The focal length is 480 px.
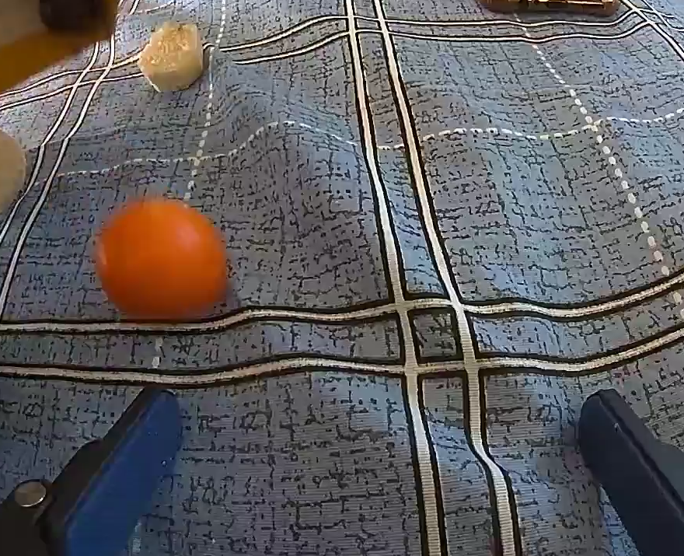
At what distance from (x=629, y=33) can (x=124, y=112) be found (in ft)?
0.790

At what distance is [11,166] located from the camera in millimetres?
158

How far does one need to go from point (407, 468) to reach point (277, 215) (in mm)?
84

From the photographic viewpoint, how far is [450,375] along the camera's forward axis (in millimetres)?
104

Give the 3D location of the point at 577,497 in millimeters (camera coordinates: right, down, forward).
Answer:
(48, 47, 84)

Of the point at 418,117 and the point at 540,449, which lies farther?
the point at 418,117

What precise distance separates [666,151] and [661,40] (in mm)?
86

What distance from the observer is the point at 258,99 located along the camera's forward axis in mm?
171

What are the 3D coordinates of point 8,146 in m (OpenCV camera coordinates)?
(-0.137, -0.051, 0.154)

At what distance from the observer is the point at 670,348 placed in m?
0.100

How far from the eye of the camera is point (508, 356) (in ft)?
0.346

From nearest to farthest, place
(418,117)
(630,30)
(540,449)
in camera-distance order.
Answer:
1. (540,449)
2. (418,117)
3. (630,30)

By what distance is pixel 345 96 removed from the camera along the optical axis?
17.3 cm

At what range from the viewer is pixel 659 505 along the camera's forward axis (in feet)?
0.201

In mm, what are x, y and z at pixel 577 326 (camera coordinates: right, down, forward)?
(59, 13, 109)

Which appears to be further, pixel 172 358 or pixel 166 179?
pixel 166 179

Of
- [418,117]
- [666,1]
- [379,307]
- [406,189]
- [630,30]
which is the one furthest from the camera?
[666,1]

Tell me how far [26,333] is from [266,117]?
0.112 m

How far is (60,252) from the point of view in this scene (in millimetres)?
147

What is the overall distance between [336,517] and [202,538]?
32 millimetres

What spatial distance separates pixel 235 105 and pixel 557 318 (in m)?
0.137

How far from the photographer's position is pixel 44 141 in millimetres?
185

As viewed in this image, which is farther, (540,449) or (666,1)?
(666,1)
